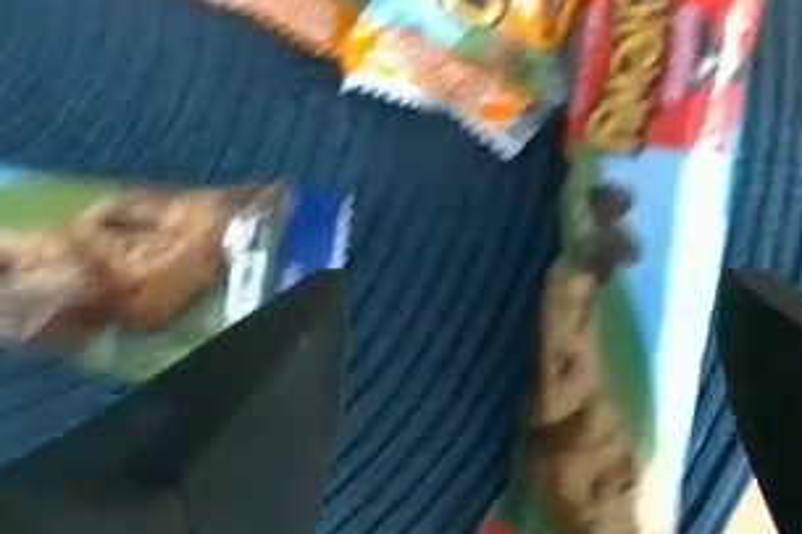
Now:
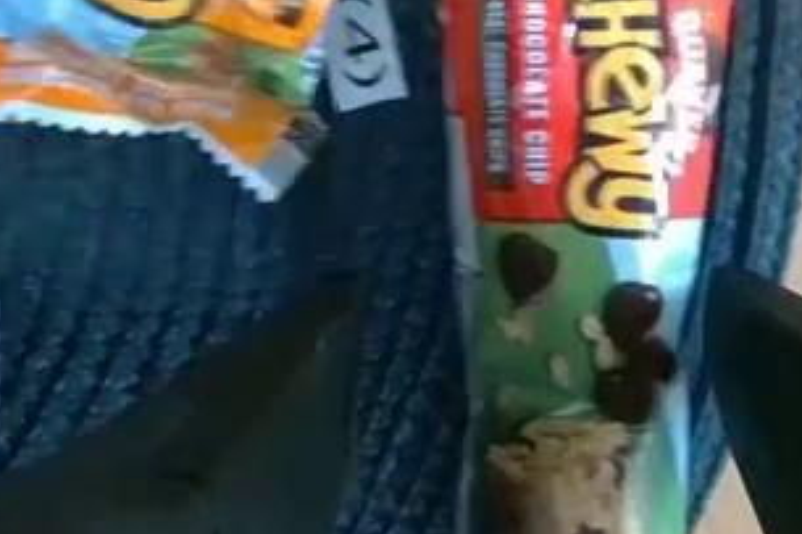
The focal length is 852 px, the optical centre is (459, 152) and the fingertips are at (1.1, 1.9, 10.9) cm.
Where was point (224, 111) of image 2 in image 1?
[488, 95]
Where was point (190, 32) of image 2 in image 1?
[492, 35]
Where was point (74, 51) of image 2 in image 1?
[420, 42]
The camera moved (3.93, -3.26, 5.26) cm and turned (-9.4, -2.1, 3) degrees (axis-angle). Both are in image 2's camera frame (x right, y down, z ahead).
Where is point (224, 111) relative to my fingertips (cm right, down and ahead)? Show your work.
In image 1: (488, 95)
Lens distortion: small
With the camera's turn undone = (488, 95) rotated by (9.4, 2.1, -3) degrees = (514, -51)
Shift in x = 514 - 224 = 290 px
Pixels from centre = 514 - 459 = 55 px
Depth = (focal length * move right - pixels from centre * move ahead) / shift = (852 * 3.93 - 55 * 5.26) / 290 = (3348.36 - 289.3) / 290 = 3059.06 / 290 = 10.5 cm
Right of the camera = (x - centre x) * depth / focal length = (224 - 459) * 10.5 / 852 = -2.9 cm
Down from the camera = (y - centre y) * depth / focal length = (111 - 152) * 10.5 / 852 = -0.5 cm
Offset = (right, down, depth) - fingertips = (-2.9, -0.5, 10.5) - (1.1, 1.9, 10.9) = (-4.0, -2.4, -0.4) cm
Between the fingers? no
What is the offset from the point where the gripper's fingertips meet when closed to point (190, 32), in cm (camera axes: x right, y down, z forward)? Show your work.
In image 1: (492, 35)
Lens distortion: small
With the camera's turn undone = (492, 35) rotated by (9.4, 2.1, -3) degrees = (515, -115)
Shift in x = 515 - 190 = 325 px
Pixels from centre = 515 - 459 = 56 px
Depth = (focal length * move right - pixels from centre * move ahead) / shift = (852 * 3.93 - 56 * 5.26) / 325 = (3348.36 - 294.56) / 325 = 3053.8 / 325 = 9.4 cm
Right of the camera = (x - centre x) * depth / focal length = (190 - 459) * 9.4 / 852 = -3.0 cm
Down from the camera = (y - centre y) * depth / focal length = (32 - 152) * 9.4 / 852 = -1.3 cm
Offset = (right, down, depth) - fingertips = (-3.0, -1.3, 9.4) - (1.1, 1.9, 10.9) = (-4.1, -3.2, -1.5) cm
Between the fingers? no
